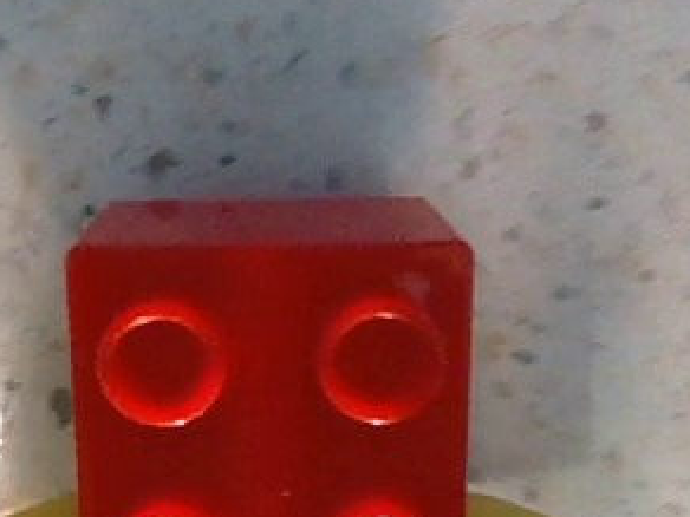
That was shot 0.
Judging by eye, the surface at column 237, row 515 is 7.3 cm from the camera.
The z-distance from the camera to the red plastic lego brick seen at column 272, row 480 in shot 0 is 7.3 cm.
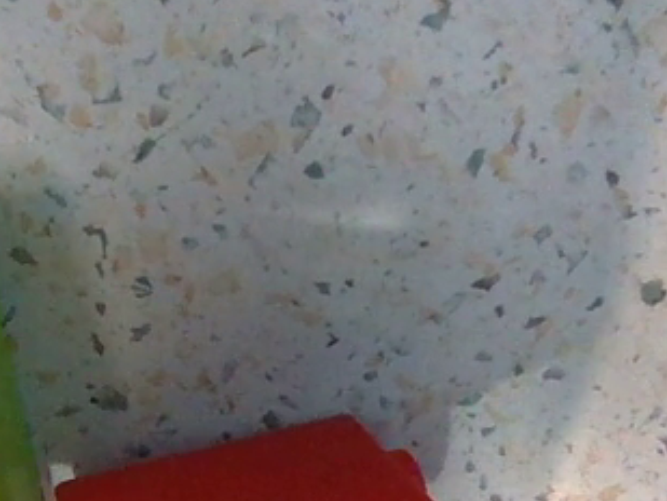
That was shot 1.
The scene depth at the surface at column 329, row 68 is 9.4 cm.
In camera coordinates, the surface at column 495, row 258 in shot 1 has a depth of 10.5 cm.
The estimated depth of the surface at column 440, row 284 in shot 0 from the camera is 7.2 cm.
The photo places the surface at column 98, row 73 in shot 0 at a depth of 9.1 cm.
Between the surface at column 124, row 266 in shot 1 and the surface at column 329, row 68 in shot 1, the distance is 3.2 cm.
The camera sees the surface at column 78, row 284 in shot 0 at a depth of 6.9 cm.
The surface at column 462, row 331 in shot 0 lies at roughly 7.3 cm from the camera.
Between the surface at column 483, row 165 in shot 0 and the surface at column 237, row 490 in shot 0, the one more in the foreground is the surface at column 237, row 490 in shot 0.
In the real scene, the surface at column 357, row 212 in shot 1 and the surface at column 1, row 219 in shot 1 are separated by 4.0 cm, point to point.
